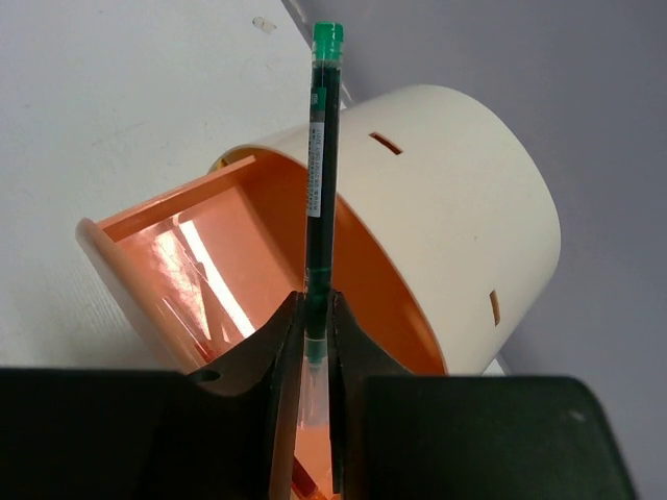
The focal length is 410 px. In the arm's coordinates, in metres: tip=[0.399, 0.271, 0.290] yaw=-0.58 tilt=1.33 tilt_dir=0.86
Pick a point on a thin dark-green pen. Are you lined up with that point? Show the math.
Thin dark-green pen: pixel (321, 156)
Spot straight below the gripper: (316, 301)
Error right in the picture ≈ -0.016 m
Error up in the picture ≈ 0.035 m
Picture right, in the arm's axes = (cos(yaw), sin(yaw)) = (cos(-0.58), sin(-0.58)) = (0.836, -0.548)
Picture up, in the arm's axes = (-sin(yaw), cos(yaw)) = (0.548, 0.836)
Move = error right · picture right + error up · picture up = -0.016 · (0.836, -0.548) + 0.035 · (0.548, 0.836) = (0.006, 0.038) m
Target = tip + move = (0.399, 0.271) + (0.006, 0.038) = (0.405, 0.309) m
Distance to move = √(0.006² + 0.038²) = 0.038 m
Lined up (within 0.02 m)? 0.038 ≥ 0.02, so no
